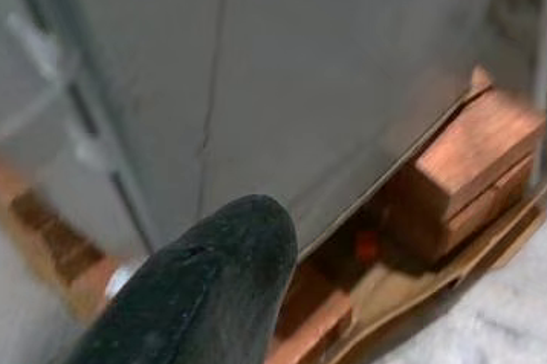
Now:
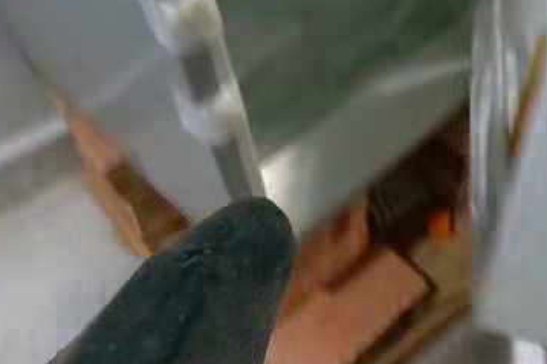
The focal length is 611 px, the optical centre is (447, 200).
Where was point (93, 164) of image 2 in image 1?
[0, 198]
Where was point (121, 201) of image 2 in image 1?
[32, 233]
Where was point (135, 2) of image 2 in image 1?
[16, 37]
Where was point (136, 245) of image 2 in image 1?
[51, 278]
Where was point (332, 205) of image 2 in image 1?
hidden
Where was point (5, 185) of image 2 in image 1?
out of view
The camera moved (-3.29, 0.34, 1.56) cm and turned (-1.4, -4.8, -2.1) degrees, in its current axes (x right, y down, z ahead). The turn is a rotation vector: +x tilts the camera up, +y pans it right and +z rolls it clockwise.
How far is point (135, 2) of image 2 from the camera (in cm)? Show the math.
In image 1: (16, 37)
Lens distortion: small
With the camera's turn undone = (16, 37) rotated by (1.4, 4.8, 2.1) degrees = (92, 16)
Shift in x = 92 - 135 = -43 px
Pixels from centre = 92 - 447 = -355 px
Depth = (focal length * move right - pixels from centre * move ahead) / shift = (611 * (-3.29) - (-355) * 1.56) / (-43) = (-2010.19 - (-553.8)) / (-43) = -1456.39 / (-43) = 33.9 cm
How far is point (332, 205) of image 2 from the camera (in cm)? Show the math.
In image 1: hidden, so can't triangulate
Depth: about 60.5 cm
